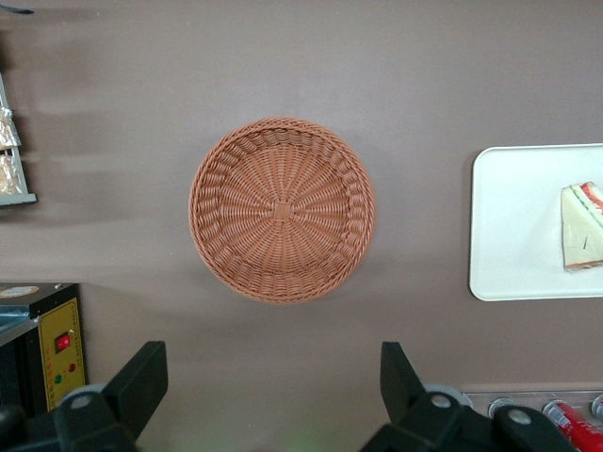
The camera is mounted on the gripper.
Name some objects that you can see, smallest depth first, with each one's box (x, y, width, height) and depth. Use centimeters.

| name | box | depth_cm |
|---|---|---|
| black and yellow machine | [0, 282, 87, 134] | 55.5 |
| red can | [543, 400, 60, 52] | 58.0 |
| clear plastic food package | [0, 153, 23, 42] | 59.1 |
| sandwich | [562, 182, 41, 89] | 59.6 |
| gray rack | [0, 74, 37, 132] | 60.0 |
| brown wicker basket | [189, 118, 186, 185] | 61.6 |
| white tray | [469, 144, 134, 157] | 62.7 |
| gray rack | [464, 389, 139, 42] | 66.6 |

